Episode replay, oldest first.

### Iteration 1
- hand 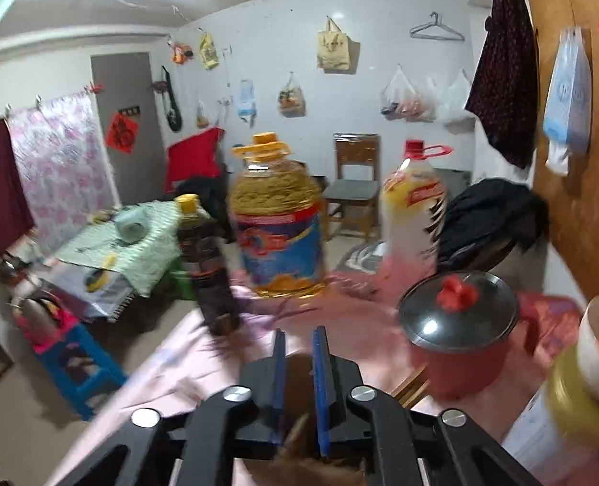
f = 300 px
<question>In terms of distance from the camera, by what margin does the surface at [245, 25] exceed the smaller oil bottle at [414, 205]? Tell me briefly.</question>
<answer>About 171 cm further away.</answer>
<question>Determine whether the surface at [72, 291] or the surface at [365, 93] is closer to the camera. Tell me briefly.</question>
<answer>The surface at [72, 291].</answer>
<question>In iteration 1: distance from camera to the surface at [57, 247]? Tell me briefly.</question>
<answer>Approximately 175 cm.</answer>

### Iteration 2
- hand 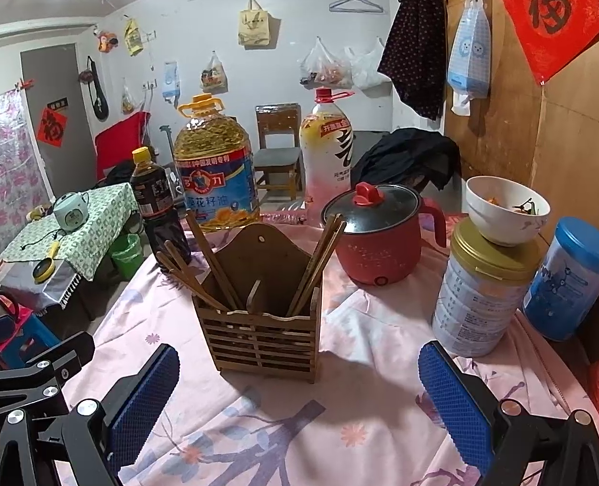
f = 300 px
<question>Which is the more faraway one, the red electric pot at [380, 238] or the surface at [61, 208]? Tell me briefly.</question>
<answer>That's the surface at [61, 208].</answer>
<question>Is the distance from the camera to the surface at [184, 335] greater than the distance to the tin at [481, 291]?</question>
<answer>Yes.</answer>
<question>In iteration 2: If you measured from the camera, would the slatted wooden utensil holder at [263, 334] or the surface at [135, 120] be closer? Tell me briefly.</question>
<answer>The slatted wooden utensil holder at [263, 334].</answer>
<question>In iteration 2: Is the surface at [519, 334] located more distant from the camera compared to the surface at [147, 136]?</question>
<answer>No.</answer>
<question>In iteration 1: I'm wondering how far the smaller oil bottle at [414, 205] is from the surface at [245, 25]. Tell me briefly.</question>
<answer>roughly 266 cm</answer>
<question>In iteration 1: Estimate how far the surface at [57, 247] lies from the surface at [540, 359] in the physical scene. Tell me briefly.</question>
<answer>Best guess: 272 cm.</answer>
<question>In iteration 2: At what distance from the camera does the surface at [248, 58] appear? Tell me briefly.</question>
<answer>Around 212 cm.</answer>
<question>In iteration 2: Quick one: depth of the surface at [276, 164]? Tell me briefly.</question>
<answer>229 cm from the camera.</answer>
